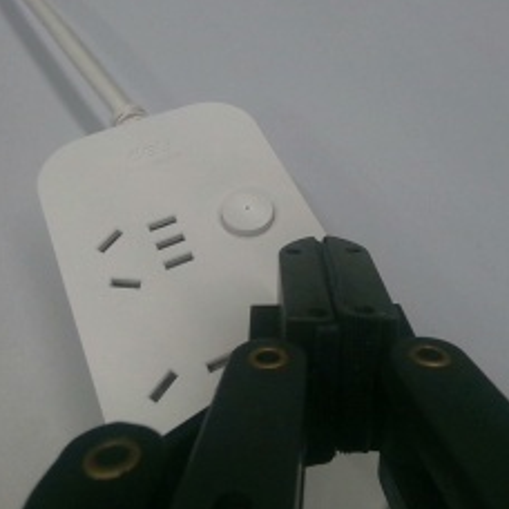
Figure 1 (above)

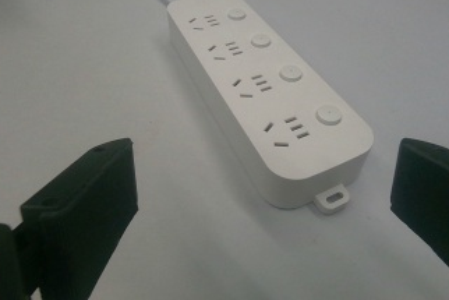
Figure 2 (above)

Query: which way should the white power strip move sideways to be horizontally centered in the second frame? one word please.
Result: Left.
